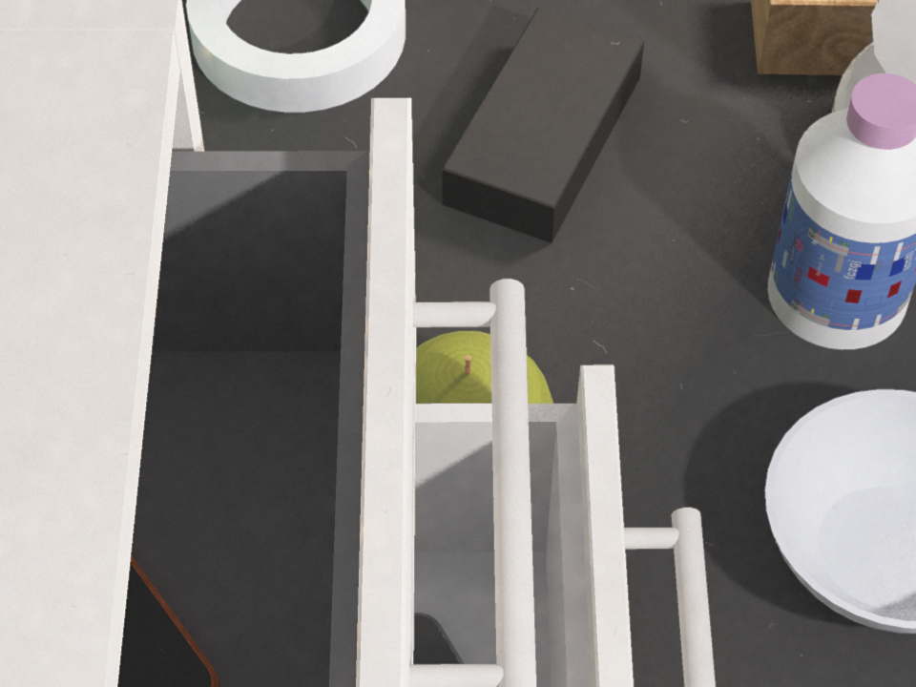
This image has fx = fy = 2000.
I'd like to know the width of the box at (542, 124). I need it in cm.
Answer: The width of the box at (542, 124) is 6.0 centimetres.
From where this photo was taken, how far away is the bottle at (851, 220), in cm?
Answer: The bottle at (851, 220) has a depth from the camera of 82.6 centimetres.
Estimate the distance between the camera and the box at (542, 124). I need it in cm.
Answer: The z-distance from the camera to the box at (542, 124) is 93.8 centimetres.
